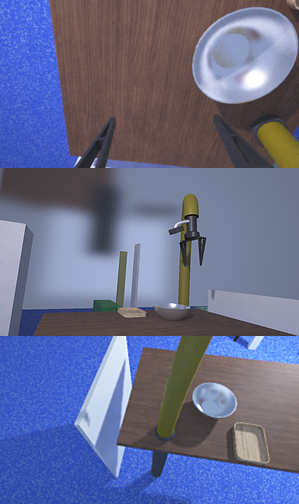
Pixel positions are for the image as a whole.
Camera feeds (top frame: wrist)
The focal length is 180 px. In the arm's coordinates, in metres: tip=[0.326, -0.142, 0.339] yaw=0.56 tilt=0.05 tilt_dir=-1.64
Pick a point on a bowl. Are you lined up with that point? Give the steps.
Bowl: pixel (245, 55)
Where the gripper would land: (158, 41)
Error right in the image ≈ 0.196 m
Error up in the image ≈ -0.034 m
Image right, in the arm's axes = (cos(yaw), sin(yaw)) = (cos(0.56), sin(0.56)) = (0.847, 0.531)
Image up, in the arm's axes = (-sin(yaw), cos(yaw)) = (-0.531, 0.847)
Move = error right × image right + error up × image up = 0.196 × (0.847, 0.531) + (-0.034) × (-0.531, 0.847) = (0.184, 0.075) m
Goal = tip + move = (0.326, -0.142) + (0.184, 0.075) = (0.510, -0.067) m
Distance to move = √(0.184² + 0.075²) = 0.199 m
Lined up (within 0.02 m)? 0.199 ≥ 0.02, so no
